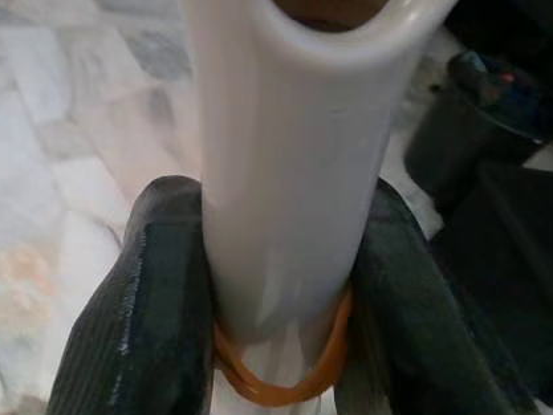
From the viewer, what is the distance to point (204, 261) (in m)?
0.07

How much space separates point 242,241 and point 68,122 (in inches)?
45.17

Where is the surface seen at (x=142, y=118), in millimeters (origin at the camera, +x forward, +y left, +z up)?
(1187, 301, 201)

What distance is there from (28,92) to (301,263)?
1.22 meters

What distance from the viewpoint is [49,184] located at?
99.6cm

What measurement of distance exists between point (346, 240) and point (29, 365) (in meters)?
0.85

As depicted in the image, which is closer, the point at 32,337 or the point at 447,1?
the point at 447,1

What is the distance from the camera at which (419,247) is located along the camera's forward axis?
7.3 centimetres

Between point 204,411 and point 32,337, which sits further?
point 32,337

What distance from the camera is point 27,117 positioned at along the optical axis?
1.08 m

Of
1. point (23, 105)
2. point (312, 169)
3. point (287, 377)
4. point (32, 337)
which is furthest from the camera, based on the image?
point (23, 105)

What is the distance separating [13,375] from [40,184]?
364 millimetres

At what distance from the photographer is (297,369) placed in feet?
0.26

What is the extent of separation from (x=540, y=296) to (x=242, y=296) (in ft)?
3.20

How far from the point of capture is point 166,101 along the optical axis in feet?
4.09

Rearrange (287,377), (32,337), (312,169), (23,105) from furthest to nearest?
(23,105), (32,337), (287,377), (312,169)

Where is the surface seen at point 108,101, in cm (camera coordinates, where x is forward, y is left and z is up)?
(118.5, 38.2, 24.2)

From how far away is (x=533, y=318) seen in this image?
0.95 meters

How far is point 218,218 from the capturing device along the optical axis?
2.50 inches

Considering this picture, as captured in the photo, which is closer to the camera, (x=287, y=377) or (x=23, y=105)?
(x=287, y=377)

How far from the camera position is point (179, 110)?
1.24 m

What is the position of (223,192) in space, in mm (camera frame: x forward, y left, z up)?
(61, 6, 2)

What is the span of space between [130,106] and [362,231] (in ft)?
3.96
